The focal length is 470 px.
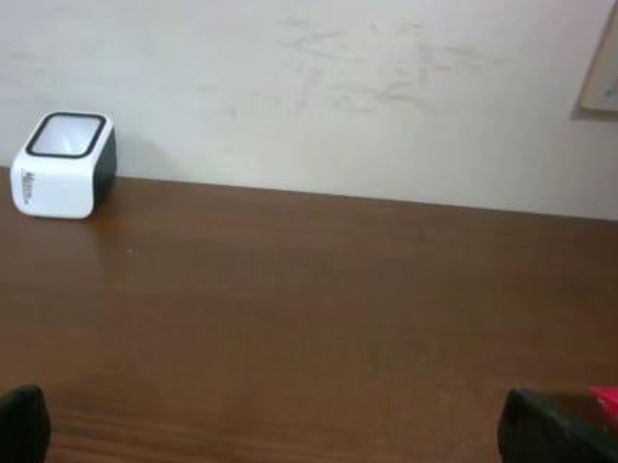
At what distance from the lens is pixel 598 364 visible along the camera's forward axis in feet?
1.272

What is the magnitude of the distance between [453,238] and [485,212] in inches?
4.10

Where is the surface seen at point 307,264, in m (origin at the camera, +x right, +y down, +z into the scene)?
(-0.002, 0.034, 0.475)

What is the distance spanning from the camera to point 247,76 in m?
0.574

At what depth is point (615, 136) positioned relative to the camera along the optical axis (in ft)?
2.024

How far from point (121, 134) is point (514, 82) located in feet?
1.638

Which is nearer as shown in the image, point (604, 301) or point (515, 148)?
point (604, 301)

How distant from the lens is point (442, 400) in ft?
1.093

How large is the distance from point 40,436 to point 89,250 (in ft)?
1.330

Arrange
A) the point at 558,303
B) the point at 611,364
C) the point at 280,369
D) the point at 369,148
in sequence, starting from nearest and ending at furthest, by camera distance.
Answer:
the point at 280,369
the point at 611,364
the point at 558,303
the point at 369,148

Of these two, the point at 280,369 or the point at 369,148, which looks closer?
the point at 280,369

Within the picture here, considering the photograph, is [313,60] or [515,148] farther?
[515,148]

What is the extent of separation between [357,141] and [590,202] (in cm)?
32.8

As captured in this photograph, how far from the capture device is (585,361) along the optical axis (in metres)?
0.389

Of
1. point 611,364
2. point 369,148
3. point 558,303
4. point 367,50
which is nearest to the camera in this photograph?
point 611,364

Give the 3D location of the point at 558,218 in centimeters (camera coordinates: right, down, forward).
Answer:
(33.2, -1.7, 64.9)

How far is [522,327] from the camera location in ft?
1.382

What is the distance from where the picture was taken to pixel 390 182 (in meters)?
0.641

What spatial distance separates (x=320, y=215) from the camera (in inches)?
22.78

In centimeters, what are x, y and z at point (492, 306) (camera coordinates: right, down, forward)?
(17.0, 7.0, 44.6)

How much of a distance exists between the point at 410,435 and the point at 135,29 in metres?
0.524

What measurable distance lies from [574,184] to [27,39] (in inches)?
28.50

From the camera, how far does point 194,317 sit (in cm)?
38.1
